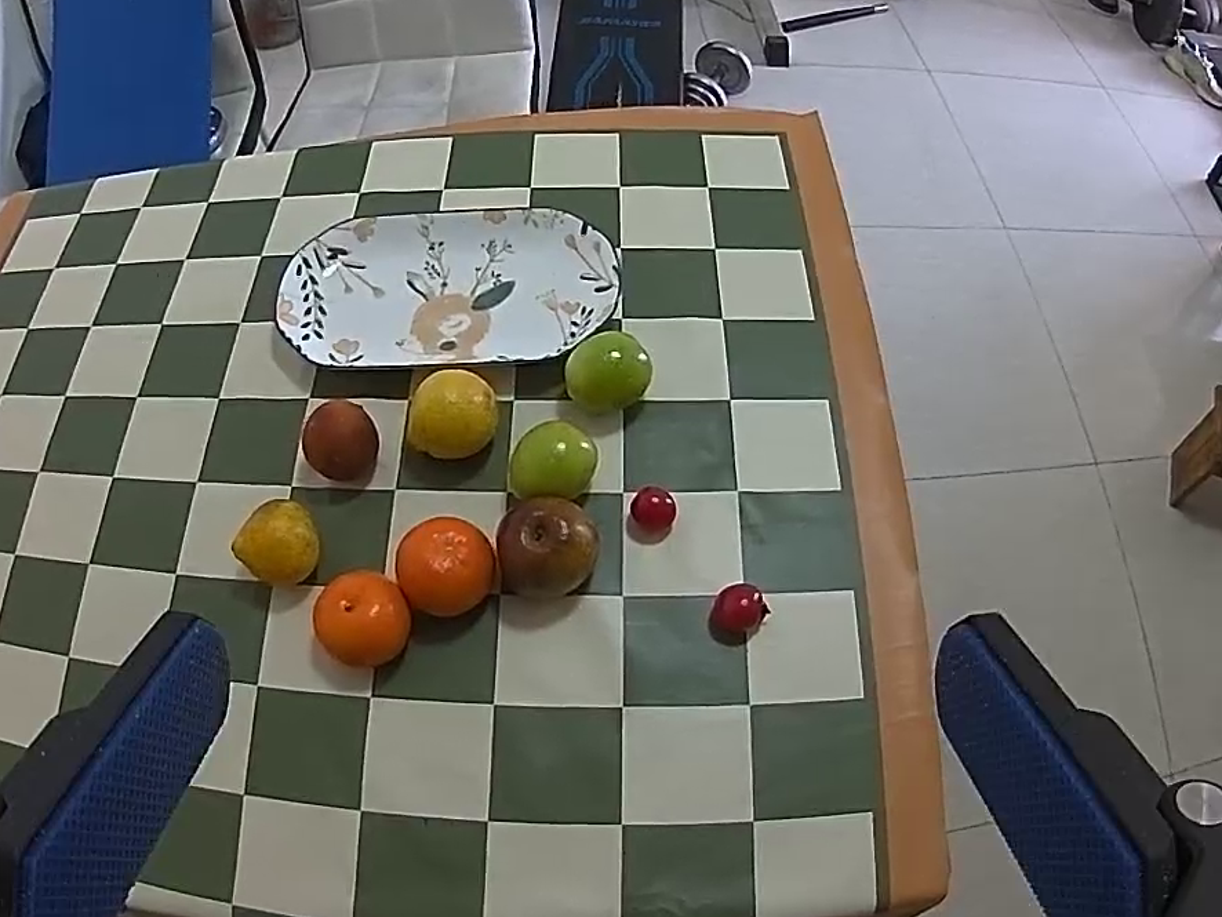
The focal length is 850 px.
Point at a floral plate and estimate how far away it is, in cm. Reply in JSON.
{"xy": [422, 288], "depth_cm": 68.3}
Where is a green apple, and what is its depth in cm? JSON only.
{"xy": [553, 462], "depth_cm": 55.0}
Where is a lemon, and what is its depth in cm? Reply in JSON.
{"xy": [277, 543], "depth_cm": 51.8}
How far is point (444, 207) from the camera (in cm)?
74.4
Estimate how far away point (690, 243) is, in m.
0.711
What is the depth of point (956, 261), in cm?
163.7
